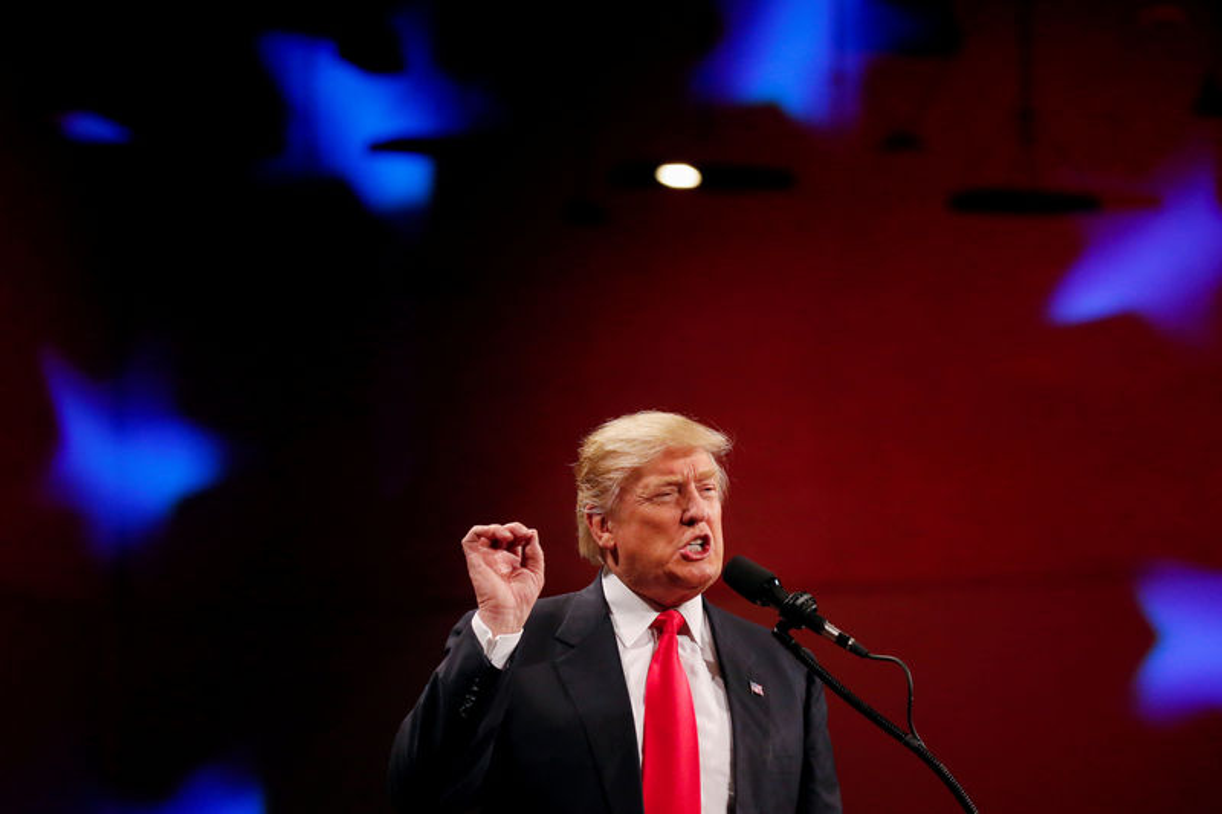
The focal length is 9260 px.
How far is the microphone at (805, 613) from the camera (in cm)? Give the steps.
Edges: (723, 567), (868, 652)
Actual span across the line of sight ~ 20.9 cm
Span in the image = sqrt((868 - 723)**2 + (652 - 567)**2) = 168 px
Depth = focal length * actual span / span in the image = 9260 * 20.9 / 168 = 1152.0 cm
